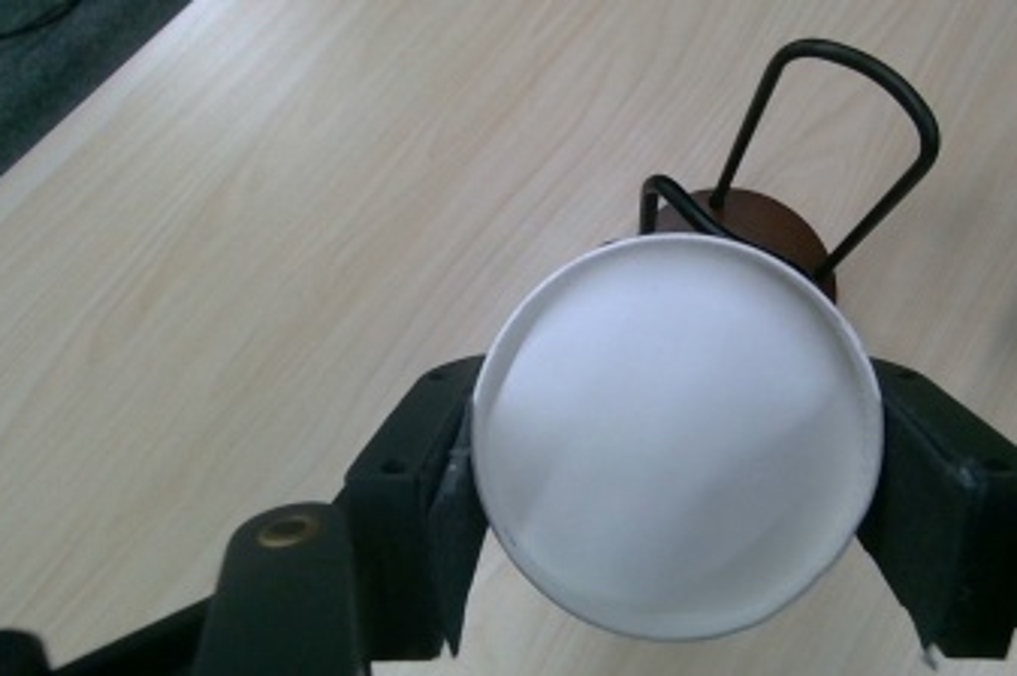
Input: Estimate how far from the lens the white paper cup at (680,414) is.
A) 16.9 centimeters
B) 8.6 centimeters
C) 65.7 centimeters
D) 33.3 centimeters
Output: B
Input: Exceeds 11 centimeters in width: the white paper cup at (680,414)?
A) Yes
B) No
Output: B
